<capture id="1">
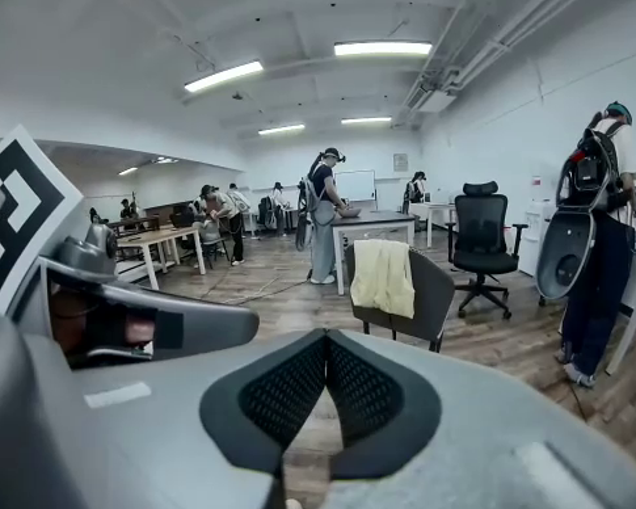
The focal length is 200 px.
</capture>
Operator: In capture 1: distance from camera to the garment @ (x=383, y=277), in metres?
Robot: 0.59 m
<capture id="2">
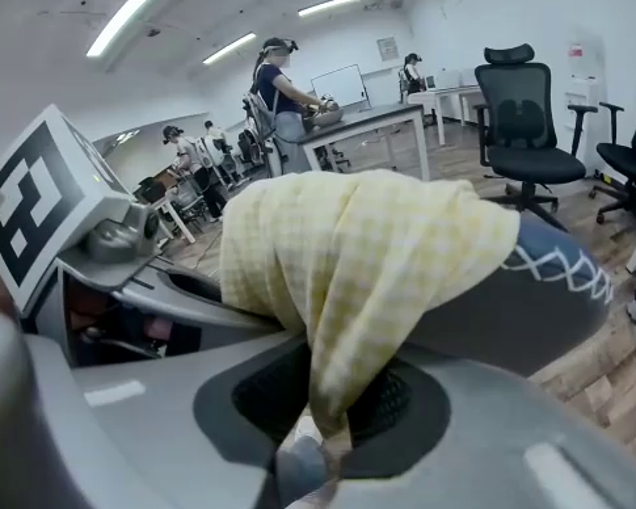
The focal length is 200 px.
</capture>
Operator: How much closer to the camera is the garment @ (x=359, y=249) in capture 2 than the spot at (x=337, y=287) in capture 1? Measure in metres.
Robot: 2.04 m
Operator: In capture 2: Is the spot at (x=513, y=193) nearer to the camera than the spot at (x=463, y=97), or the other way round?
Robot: The spot at (x=513, y=193)
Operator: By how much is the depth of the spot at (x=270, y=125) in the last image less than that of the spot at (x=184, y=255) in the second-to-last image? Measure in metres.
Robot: 2.39 m
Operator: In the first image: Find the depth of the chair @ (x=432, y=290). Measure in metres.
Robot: 0.57 m
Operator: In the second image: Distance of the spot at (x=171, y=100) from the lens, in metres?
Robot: 3.08 m
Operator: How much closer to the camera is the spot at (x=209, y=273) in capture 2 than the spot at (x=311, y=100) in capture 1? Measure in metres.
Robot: 2.07 m
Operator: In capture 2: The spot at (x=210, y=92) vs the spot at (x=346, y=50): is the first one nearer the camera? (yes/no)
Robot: No
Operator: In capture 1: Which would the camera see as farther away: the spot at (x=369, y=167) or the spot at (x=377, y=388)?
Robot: The spot at (x=369, y=167)
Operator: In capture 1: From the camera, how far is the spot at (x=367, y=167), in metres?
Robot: 5.19 m
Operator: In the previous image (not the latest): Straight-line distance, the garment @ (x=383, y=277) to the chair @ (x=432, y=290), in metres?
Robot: 0.16 m
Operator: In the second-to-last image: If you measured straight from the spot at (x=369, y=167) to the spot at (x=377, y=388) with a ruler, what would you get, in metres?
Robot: 5.88 m
